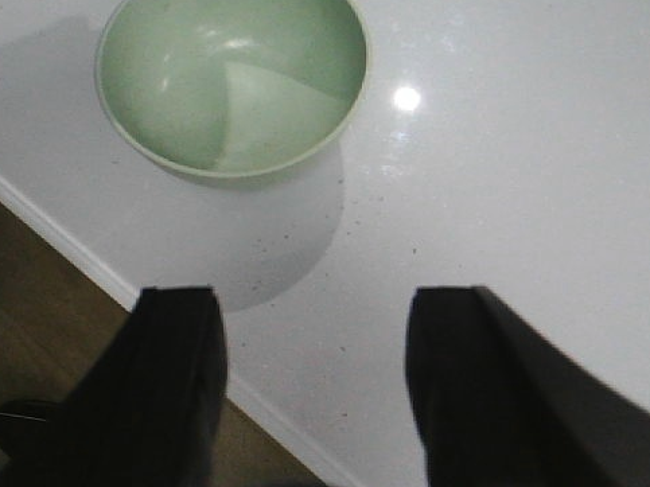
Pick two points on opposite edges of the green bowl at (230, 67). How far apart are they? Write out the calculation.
Physical size: about 12.8 cm
Edges: (97, 64), (365, 64)
Apparent size = 365 - 97 = 268 px
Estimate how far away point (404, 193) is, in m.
0.355
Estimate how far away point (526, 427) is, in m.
0.081
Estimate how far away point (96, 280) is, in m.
0.337
